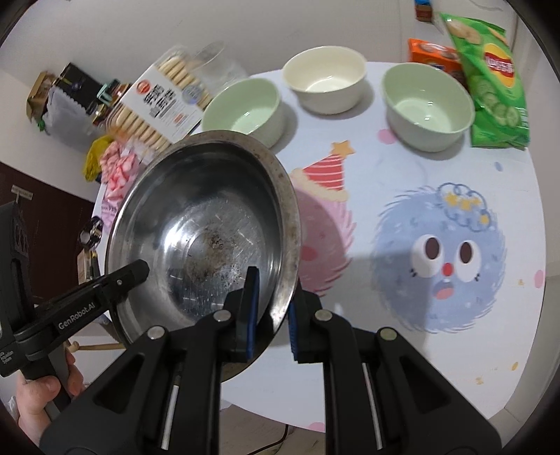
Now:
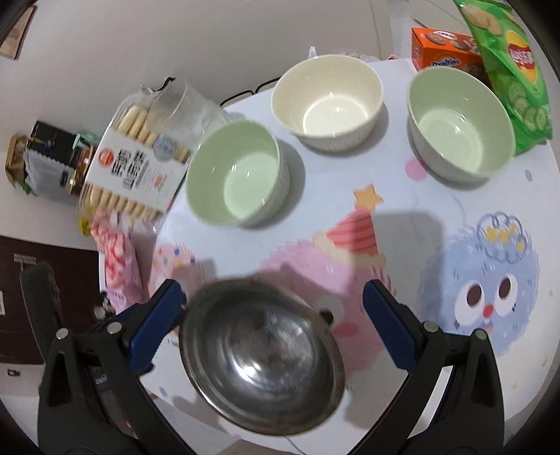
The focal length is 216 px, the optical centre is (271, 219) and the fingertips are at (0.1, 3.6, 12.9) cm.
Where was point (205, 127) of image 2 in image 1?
[230, 81]
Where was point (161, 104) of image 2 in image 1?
[199, 58]
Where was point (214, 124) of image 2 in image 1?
[237, 80]
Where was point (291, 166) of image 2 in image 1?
[288, 120]
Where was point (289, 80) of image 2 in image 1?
[300, 60]
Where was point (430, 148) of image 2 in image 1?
[397, 116]
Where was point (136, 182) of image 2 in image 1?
[160, 113]
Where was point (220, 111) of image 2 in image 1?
[245, 73]
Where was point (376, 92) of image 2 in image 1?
[360, 72]
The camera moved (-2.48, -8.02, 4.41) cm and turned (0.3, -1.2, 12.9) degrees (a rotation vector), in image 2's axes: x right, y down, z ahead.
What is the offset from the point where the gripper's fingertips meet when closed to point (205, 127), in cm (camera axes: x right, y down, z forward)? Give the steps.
In image 1: (230, 81)
Lens distortion: too large to triangulate
Depth by eye ≈ 22.2 cm
Right of the camera ≈ -7.4 cm
Down from the camera ≈ -10.6 cm
From the fingertips = (right, down, depth) - fingertips = (-7.4, -10.6, 22.2) - (0.1, 3.6, 12.9) = (-7.5, -14.2, 9.3) cm
Is that point where the fingertips would close? no
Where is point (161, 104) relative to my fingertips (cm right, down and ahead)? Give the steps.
In image 1: (199, 58)
Lens distortion: too large to triangulate
Depth by eye ≈ 20.9 cm
Right of the camera ≈ -13.2 cm
Down from the camera ≈ -14.0 cm
From the fingertips = (right, down, depth) - fingertips = (-13.2, -14.0, 20.9) - (0.1, 3.6, 12.9) = (-13.3, -17.6, 8.0) cm
Is that point where the fingertips would close? no
